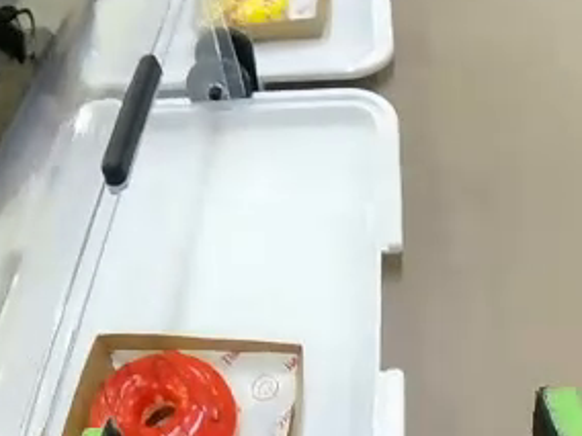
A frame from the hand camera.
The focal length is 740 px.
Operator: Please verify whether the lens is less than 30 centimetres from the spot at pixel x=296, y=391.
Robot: nope
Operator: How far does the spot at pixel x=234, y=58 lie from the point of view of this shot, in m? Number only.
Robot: 0.597
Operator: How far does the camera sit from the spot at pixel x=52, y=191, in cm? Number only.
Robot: 35.3
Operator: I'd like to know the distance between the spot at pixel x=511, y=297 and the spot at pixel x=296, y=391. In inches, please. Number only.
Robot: 6.7
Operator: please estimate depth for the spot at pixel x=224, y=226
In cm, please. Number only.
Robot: 57.0
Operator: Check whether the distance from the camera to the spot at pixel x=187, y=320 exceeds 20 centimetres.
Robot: yep
